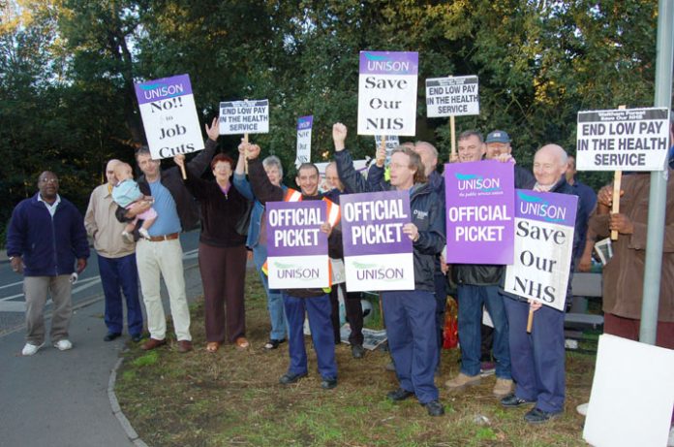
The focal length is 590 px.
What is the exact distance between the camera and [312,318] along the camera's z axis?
5.73 meters

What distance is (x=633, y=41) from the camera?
803 centimetres

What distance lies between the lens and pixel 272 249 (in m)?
5.66

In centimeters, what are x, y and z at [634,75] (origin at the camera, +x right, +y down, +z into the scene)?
(410, -204, 812)

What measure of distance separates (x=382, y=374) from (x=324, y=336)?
32.8 inches

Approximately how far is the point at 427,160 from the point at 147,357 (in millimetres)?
3822

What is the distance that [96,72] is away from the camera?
26.9 metres

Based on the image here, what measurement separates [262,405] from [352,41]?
7590 mm

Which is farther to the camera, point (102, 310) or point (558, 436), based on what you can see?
point (102, 310)

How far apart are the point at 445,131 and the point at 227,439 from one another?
7042mm

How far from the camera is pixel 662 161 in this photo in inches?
160

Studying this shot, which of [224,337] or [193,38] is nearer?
[224,337]

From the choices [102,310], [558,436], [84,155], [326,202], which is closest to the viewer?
[558,436]

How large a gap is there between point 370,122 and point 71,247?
4.17 metres

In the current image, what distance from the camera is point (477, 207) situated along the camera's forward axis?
190 inches

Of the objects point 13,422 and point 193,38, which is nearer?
point 13,422

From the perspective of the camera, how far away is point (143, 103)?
651cm

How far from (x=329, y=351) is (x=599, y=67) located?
5553mm

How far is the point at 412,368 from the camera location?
5070mm

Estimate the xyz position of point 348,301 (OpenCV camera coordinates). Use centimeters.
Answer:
(13, 90, 685)

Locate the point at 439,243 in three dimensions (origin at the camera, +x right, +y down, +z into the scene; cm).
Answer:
(83, 17, 479)

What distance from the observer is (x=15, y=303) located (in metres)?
10.7

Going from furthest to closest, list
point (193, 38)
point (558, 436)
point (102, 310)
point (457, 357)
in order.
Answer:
point (193, 38) → point (102, 310) → point (457, 357) → point (558, 436)
